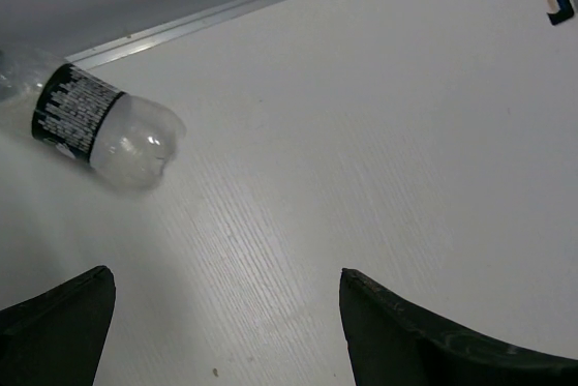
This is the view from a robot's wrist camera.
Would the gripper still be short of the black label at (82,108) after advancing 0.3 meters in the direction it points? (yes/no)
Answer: no
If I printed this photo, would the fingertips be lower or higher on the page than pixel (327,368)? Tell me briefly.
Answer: In the photo, the fingertips appear higher than pixel (327,368).
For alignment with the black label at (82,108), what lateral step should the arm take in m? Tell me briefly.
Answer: Just about 0.091 meters left.
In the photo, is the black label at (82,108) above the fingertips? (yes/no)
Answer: Yes.
